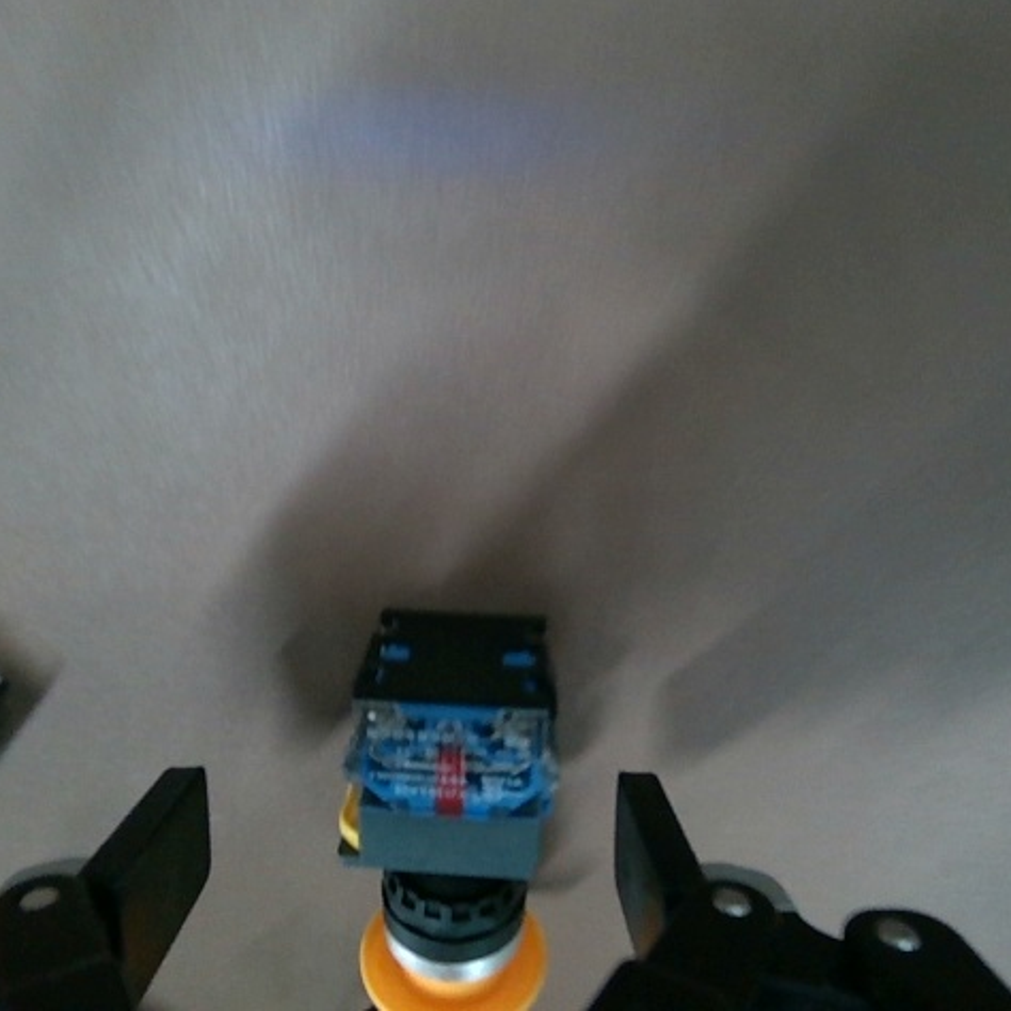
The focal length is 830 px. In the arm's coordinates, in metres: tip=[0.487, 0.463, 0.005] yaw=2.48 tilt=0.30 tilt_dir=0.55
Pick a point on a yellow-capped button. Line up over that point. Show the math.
Yellow-capped button: at (451, 788)
Where the gripper would land: (420, 802)
Offset right in the picture ≈ 0.009 m
Offset up in the picture ≈ 0.018 m
Picture right, in the arm's axes = (cos(yaw), sin(yaw)) = (cos(2.48), sin(2.48)) = (-0.789, 0.614)
Picture up, in the arm's axes = (-sin(yaw), cos(yaw)) = (-0.614, -0.789)
Move = offset right × picture right + offset up × picture up = 0.009 × (-0.789, 0.614) + 0.018 × (-0.614, -0.789) = (-0.018, -0.009) m
Goal = tip + move = (0.487, 0.463) + (-0.018, -0.009) = (0.469, 0.454) m
Distance to move = √((-0.018)² + (-0.009)²) = 0.02012 m
Lined up to begin with (within 0.02 m)? 0.02012 ≥ 0.02, so no
